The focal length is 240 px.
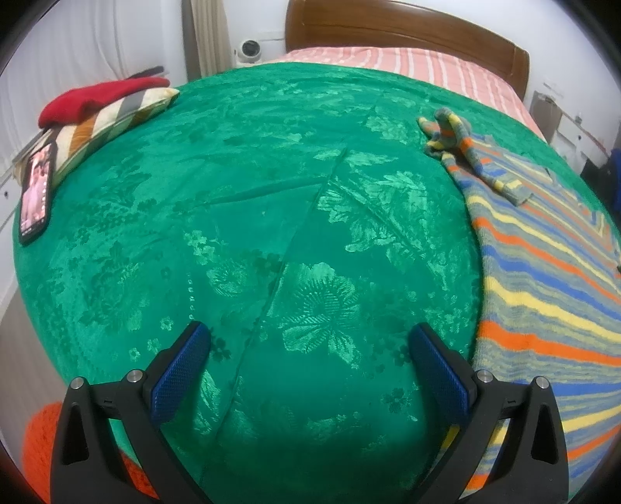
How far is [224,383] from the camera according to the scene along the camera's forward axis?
8.5 centimetres

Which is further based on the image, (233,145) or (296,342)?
(233,145)

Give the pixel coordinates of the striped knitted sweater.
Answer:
[543,294]

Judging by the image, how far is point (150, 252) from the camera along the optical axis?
0.410 ft

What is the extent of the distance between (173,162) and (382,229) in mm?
198

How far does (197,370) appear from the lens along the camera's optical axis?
8.4 cm

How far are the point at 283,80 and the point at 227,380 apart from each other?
55.7cm

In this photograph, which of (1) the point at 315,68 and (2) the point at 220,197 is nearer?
(2) the point at 220,197

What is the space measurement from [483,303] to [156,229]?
20.0cm

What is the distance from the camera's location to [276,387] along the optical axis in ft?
0.278

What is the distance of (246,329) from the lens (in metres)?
0.100

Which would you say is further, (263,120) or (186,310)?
(263,120)

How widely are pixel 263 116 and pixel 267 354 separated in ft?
0.929

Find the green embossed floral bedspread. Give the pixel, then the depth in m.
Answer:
[271, 216], 0.144 m

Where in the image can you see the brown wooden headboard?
[408, 37]

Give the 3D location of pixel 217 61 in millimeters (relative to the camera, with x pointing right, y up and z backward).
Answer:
(-768, 1699, -1473)

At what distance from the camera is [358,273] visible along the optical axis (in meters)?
0.120

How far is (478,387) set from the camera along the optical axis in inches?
2.19

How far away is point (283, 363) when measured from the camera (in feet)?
0.299

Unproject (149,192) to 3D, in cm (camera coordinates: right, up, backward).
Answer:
(-13.0, 5.3, -16.4)
